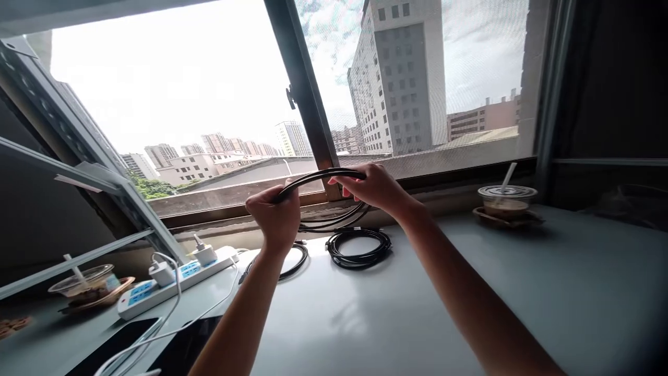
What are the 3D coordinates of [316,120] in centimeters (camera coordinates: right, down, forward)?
(-4.8, -25.9, 46.9)

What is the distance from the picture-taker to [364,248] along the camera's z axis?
0.438 meters

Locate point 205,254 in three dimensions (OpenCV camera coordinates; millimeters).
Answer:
(-338, 230, 432)

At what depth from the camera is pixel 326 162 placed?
0.498 m

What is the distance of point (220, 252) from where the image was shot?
0.495m

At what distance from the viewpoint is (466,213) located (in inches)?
18.35

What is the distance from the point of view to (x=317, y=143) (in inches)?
19.05

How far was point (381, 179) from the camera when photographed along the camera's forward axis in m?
0.205

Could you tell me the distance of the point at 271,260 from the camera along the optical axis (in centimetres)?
18.5

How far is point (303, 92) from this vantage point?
0.445 meters

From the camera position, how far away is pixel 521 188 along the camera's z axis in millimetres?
387
